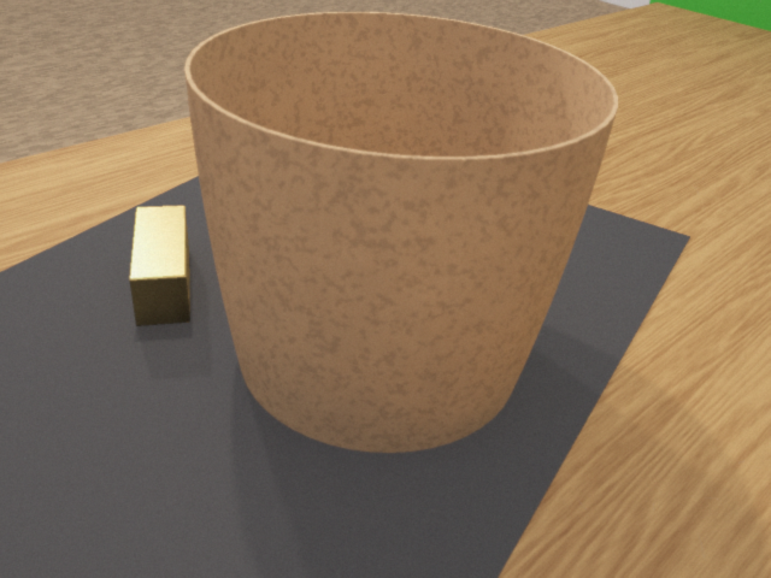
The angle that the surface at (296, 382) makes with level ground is 82°.
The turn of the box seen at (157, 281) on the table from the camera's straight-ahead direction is 15°.
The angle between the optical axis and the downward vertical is 56°.
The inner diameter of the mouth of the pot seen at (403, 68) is 18.1 centimetres.
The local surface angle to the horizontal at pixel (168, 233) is 0°.
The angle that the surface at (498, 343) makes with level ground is 83°.
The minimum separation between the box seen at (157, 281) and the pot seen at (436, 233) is 2.7 centimetres.
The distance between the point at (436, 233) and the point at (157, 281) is 19.5 centimetres.
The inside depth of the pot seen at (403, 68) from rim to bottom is 15.5 centimetres.
